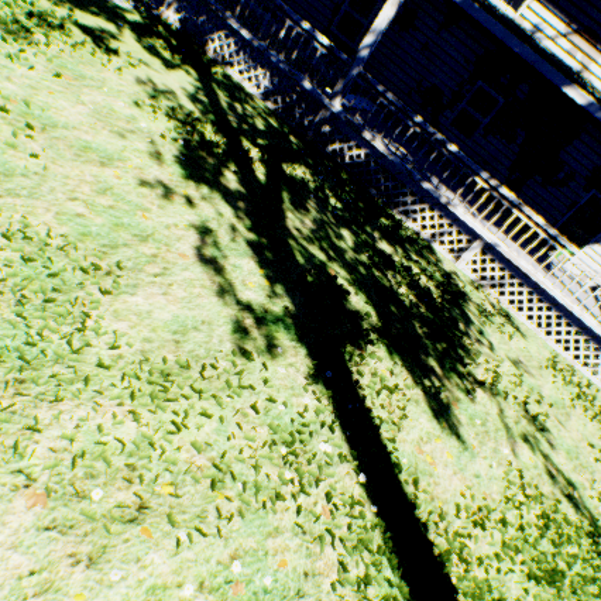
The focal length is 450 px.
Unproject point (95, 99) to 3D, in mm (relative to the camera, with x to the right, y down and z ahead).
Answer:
(-3010, -2950, 7038)

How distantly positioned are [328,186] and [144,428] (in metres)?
7.71

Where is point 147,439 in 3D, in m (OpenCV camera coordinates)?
(-1.16, 1.07, 3.47)

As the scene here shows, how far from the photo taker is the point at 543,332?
1100 cm

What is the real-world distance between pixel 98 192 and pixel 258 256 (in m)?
2.08

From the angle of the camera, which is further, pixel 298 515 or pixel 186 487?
pixel 298 515

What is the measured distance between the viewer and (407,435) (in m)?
5.22

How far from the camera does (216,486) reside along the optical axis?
348 centimetres

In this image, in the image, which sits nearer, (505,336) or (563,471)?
(563,471)

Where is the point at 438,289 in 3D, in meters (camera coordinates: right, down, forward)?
(2.87, -0.20, 9.20)

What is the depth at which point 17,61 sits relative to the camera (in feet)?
21.6

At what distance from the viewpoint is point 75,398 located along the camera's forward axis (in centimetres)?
342

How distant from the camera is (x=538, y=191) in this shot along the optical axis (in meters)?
14.4

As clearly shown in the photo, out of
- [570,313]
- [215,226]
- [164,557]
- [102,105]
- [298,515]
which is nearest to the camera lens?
[164,557]

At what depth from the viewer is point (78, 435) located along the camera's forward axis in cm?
323

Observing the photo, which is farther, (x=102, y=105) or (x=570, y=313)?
(x=570, y=313)

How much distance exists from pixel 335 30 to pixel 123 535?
1655 cm

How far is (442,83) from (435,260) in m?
7.25

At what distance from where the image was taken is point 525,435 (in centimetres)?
685

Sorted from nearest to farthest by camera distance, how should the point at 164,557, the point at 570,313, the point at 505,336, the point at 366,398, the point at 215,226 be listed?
the point at 164,557
the point at 366,398
the point at 215,226
the point at 505,336
the point at 570,313

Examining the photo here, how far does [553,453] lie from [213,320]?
19.2 feet

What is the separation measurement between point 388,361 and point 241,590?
3.75 metres

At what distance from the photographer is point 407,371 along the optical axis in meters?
6.27
